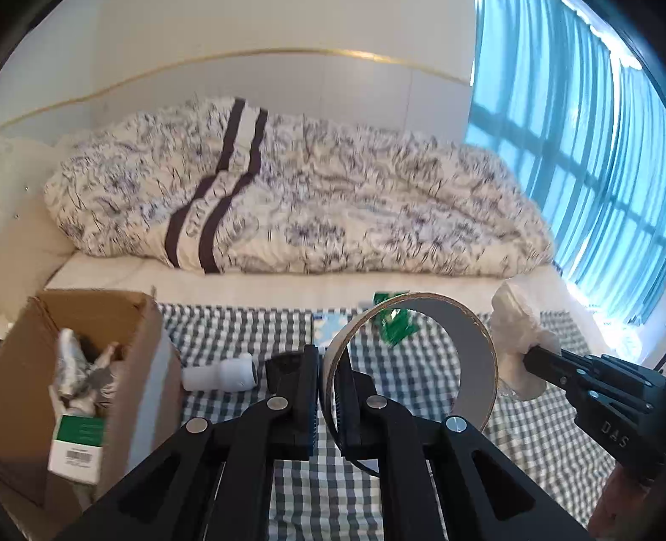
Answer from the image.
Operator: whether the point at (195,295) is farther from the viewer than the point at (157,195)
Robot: No
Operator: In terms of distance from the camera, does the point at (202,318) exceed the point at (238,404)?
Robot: Yes
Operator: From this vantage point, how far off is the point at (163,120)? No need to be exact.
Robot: 60 cm
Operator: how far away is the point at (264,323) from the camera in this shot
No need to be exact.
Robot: 39 cm
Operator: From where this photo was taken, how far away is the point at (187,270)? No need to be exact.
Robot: 48 cm
